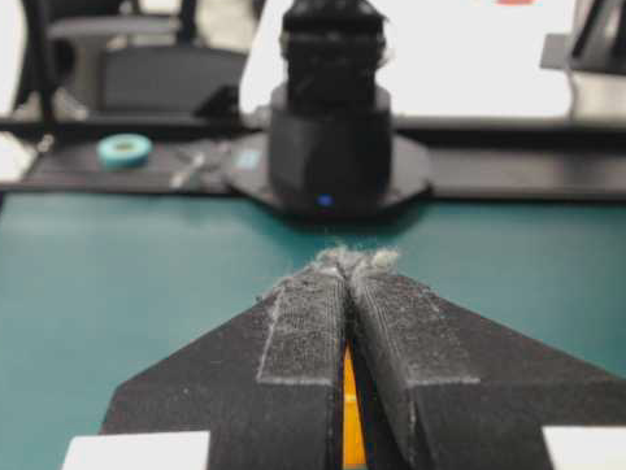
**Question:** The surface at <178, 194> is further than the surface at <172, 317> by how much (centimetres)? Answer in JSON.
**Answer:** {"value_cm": 17}

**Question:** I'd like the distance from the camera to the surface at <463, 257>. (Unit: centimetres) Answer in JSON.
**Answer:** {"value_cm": 69}

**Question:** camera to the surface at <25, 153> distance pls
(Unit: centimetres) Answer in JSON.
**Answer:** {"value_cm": 94}

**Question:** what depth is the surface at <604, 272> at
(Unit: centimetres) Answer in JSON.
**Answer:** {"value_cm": 67}

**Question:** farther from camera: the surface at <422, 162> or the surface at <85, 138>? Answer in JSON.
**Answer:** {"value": "surface at <85, 138>"}

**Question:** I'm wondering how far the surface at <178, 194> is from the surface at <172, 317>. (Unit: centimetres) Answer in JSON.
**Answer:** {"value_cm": 20}

